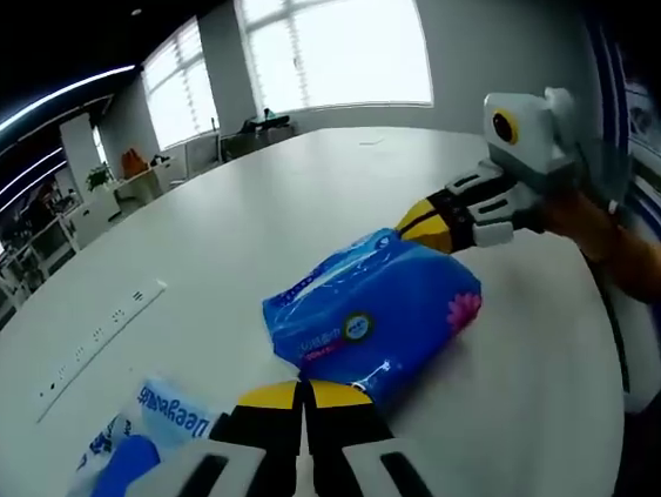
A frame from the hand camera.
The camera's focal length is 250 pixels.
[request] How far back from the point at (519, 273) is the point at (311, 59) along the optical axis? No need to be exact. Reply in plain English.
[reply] The point at (311, 59) sits deeper in the scene than the point at (519, 273), by 1.56 meters.
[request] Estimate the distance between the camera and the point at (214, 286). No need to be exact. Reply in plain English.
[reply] Judging by eye, the point at (214, 286) is 0.28 meters from the camera.
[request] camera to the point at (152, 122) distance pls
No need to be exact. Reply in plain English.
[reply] Along the camera's viewing axis, the point at (152, 122) is 2.99 meters out.
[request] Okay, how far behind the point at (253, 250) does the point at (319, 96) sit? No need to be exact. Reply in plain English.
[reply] The front-to-back separation from the point at (253, 250) back to the point at (319, 96) is 1.65 meters.
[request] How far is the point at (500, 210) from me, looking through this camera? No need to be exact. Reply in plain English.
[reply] The camera is separated from the point at (500, 210) by 0.15 meters.
